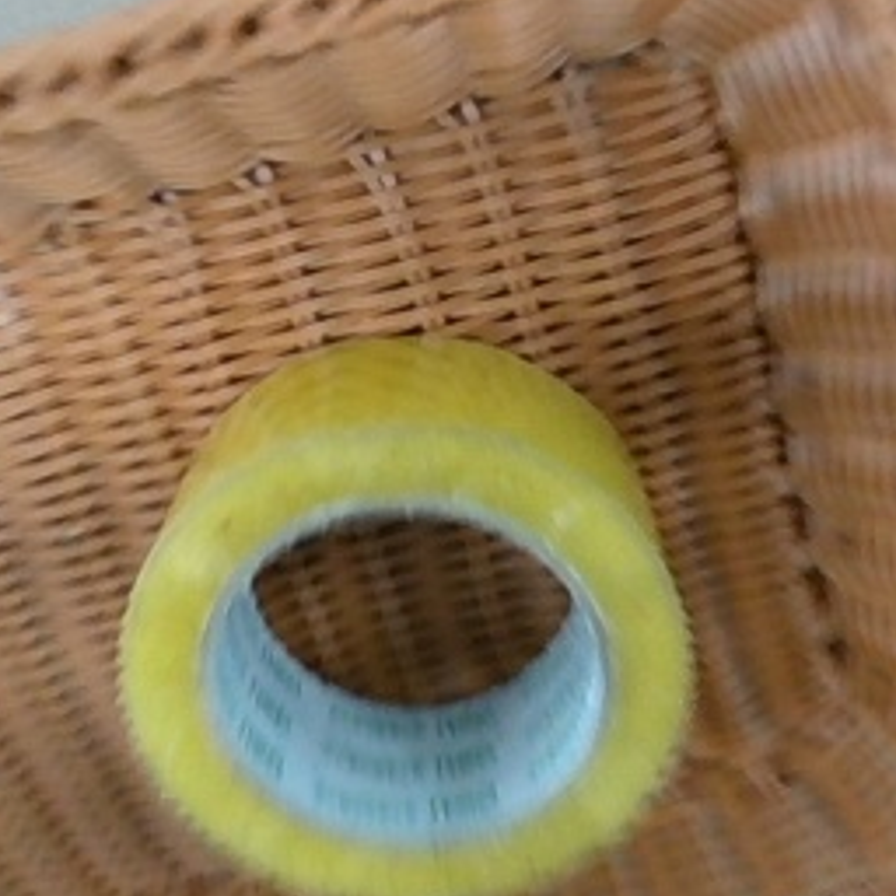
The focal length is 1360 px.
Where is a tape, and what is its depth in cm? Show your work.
Location: (421, 439)
Opposite edges: (168, 512), (673, 755)
Size in pixels = √((673 - 168)² + (755 - 512)²) = 560 px
Actual size ≈ 10.9 cm
Distance = focal length · actual size / size in pixels = 1360 · 10.9 / 560 = 26.5 cm
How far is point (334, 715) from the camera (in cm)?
31.0
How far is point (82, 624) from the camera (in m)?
0.316
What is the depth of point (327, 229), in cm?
28.3
